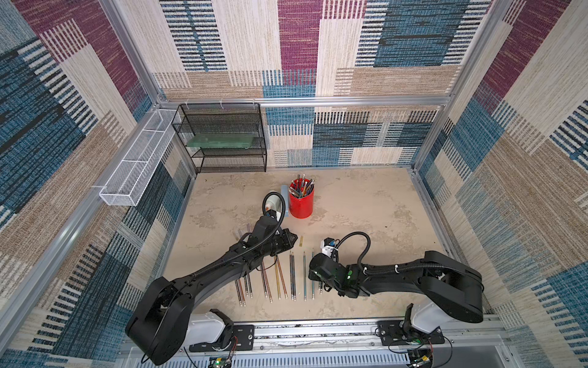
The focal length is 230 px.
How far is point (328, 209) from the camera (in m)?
1.066
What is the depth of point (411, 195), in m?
1.124
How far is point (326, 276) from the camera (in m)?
0.673
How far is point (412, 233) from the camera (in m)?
0.992
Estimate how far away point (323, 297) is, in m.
0.837
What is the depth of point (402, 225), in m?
1.015
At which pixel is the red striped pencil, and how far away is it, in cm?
(242, 296), 83.1 cm
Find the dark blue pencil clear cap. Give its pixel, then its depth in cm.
(290, 253), 93.4 cm
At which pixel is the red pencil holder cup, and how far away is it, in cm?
(301, 190), 96.0 cm
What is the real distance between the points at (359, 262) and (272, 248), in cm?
26.0
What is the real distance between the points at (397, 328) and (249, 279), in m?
0.530
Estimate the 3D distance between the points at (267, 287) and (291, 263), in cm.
12.3
